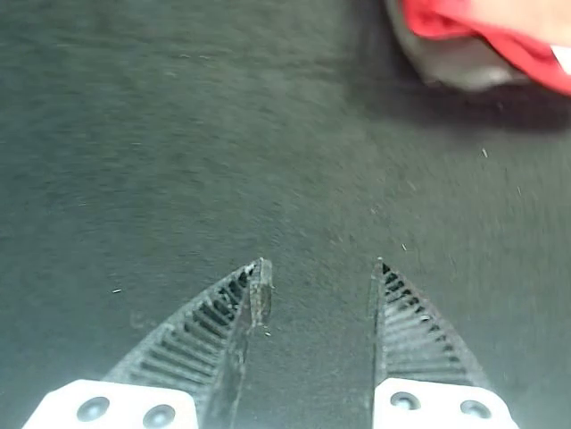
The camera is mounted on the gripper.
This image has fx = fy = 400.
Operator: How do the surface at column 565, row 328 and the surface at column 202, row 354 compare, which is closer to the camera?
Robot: the surface at column 202, row 354
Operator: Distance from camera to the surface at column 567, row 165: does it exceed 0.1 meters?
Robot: yes
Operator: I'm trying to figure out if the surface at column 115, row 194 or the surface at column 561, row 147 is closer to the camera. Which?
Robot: the surface at column 115, row 194
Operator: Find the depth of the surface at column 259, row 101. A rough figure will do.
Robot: about 0.24 meters
